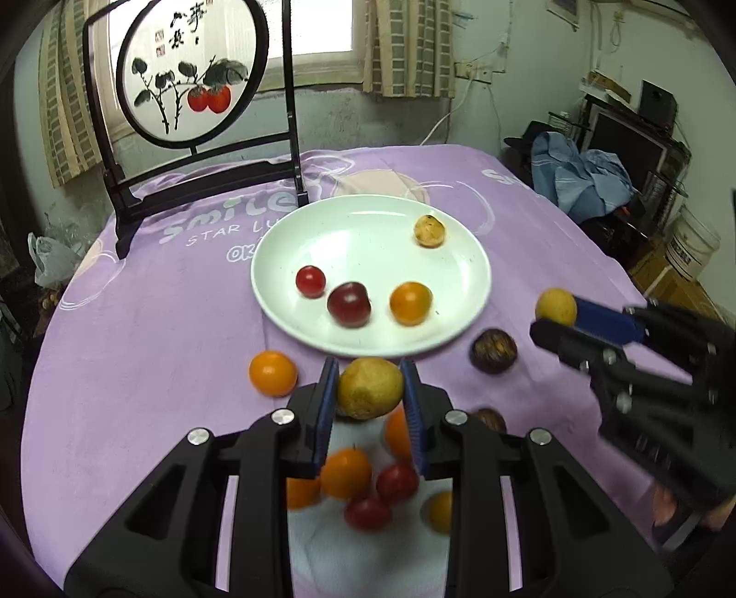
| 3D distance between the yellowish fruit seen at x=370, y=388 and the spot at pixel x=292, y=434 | 3.7 centimetres |
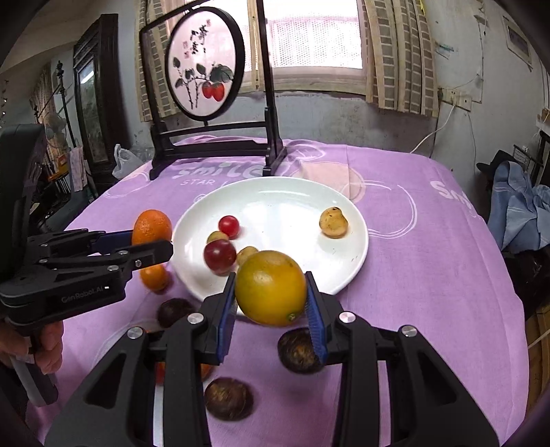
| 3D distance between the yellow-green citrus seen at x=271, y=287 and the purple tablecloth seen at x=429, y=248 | 25.4 centimetres |
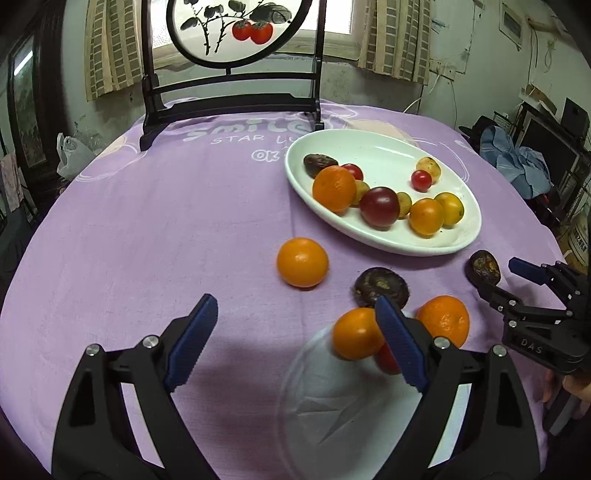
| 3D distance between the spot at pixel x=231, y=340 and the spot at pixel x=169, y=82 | 113.9 centimetres |
